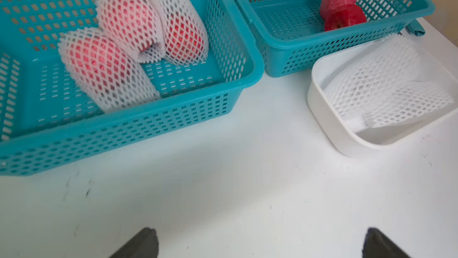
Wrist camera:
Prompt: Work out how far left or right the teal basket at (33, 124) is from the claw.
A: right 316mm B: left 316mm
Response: B

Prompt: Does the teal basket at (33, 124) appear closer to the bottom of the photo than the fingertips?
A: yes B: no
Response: B

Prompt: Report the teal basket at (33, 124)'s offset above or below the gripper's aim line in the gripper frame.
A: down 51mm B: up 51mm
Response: A

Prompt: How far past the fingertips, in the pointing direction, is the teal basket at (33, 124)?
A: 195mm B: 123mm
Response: A

